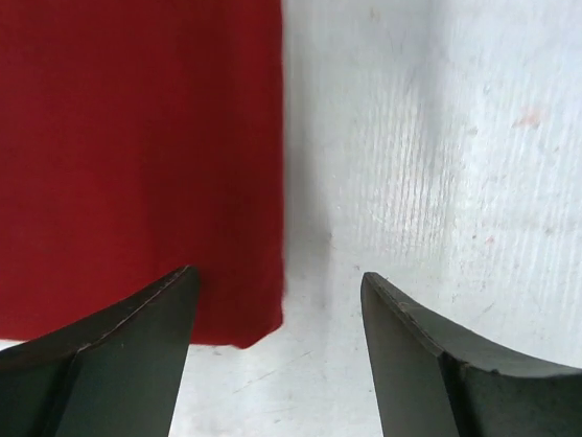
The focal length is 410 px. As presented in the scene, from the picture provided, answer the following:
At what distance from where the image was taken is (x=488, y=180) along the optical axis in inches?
7.03

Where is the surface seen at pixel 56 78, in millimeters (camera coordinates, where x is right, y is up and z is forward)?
(-88, 52, 155)

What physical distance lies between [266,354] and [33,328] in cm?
10.8

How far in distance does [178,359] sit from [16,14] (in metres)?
0.135

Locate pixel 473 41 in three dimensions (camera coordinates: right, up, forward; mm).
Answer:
(72, 70, 163)

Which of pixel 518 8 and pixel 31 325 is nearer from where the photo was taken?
pixel 518 8

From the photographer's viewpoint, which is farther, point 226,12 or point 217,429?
point 217,429

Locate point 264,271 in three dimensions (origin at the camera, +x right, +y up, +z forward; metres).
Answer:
(-0.012, -0.023, 0.181)

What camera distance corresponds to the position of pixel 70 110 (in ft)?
0.518

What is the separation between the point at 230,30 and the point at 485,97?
0.105 m

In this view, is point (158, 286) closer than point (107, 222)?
Yes

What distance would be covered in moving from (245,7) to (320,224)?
9.0 centimetres

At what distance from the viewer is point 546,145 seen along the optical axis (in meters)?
0.175

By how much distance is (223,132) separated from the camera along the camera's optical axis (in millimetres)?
162

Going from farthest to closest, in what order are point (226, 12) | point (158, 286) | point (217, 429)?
point (217, 429), point (226, 12), point (158, 286)

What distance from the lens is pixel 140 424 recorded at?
0.097 meters

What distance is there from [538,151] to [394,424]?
13.7cm

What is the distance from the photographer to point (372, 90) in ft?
0.552

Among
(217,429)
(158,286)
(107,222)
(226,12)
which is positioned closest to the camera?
(158,286)

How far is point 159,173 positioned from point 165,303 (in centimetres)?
6.8

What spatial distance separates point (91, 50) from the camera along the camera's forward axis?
15.2 centimetres

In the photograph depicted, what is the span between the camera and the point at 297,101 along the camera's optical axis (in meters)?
0.170

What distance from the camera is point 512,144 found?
175 mm
